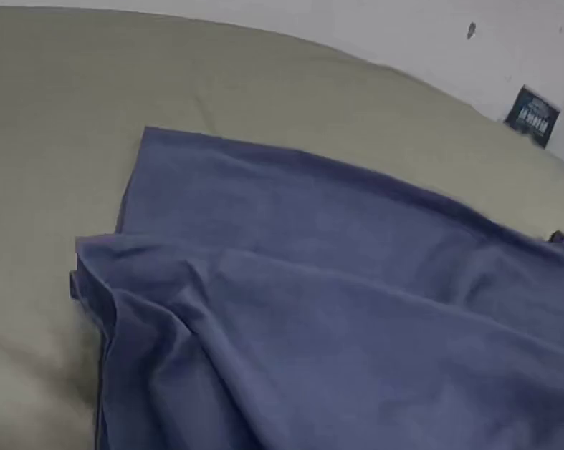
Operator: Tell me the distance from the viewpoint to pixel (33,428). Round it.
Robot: Around 12 cm.
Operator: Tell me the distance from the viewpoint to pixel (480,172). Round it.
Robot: Around 47 cm.
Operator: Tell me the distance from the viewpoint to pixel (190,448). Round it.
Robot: Around 13 cm.
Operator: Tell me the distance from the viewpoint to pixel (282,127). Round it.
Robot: Around 37 cm.
